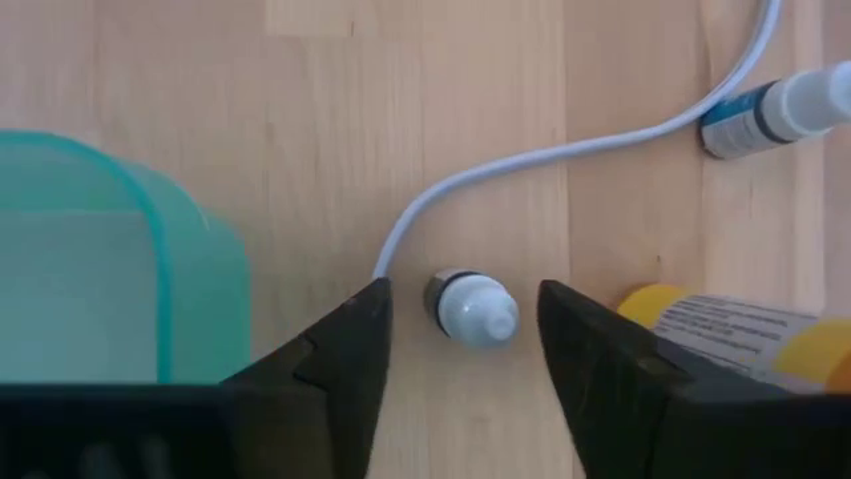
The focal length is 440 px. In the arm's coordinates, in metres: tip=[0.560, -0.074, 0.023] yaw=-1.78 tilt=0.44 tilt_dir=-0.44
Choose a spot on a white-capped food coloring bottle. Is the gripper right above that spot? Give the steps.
White-capped food coloring bottle: pixel (470, 306)
Where the gripper would land: (467, 313)
Error right in the image ≈ -0.003 m
Error up in the image ≈ 0.003 m
Image right, in the arm's axes = (cos(yaw), sin(yaw)) = (cos(-1.78), sin(-1.78)) = (-0.208, -0.978)
Image up, in the arm's axes = (-sin(yaw), cos(yaw)) = (0.978, -0.208)
Move = error right × image right + error up × image up = -0.003 × (-0.208, -0.978) + 0.003 × (0.978, -0.208) = (0.004, 0.002) m
New position = tip + move = (0.560, -0.074) + (0.004, 0.002) = (0.564, -0.072) m
Length of the move = √(0.004² + 0.002²) = 0.004 m
Lined up (within 0.02 m)? 0.004 < 0.02, so yes
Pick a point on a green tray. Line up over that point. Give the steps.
Green tray: pixel (125, 278)
Where the gripper would land: (467, 313)
Error right in the image ≈ -0.096 m
Error up in the image ≈ 0.007 m
Image right, in the arm's axes = (cos(yaw), sin(yaw)) = (cos(-1.78), sin(-1.78)) = (-0.208, -0.978)
Image up, in the arm's axes = (-sin(yaw), cos(yaw)) = (0.978, -0.208)
Move = error right × image right + error up × image up = -0.096 × (-0.208, -0.978) + 0.007 × (0.978, -0.208) = (0.027, 0.092) m
New position = tip + move = (0.560, -0.074) + (0.027, 0.092) = (0.587, 0.018) m
Length of the move = √(0.027² + 0.092²) = 0.096 m
Already lined up (within 0.02 m)? 0.096 ≥ 0.02, so no
